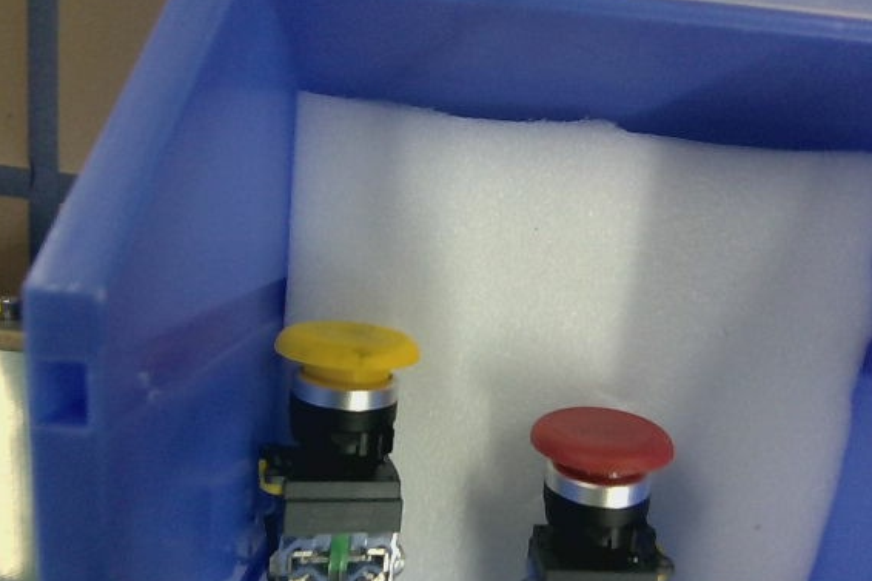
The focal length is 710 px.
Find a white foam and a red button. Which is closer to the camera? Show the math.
White foam: at (678, 282), depth ~ 21.8 cm
Red button: at (595, 444), depth ~ 19.7 cm
Compare the depths: 19.7 < 21.8
Closer to the camera: red button
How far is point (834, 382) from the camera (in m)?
0.224
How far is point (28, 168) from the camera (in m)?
0.233
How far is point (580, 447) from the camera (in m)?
0.196
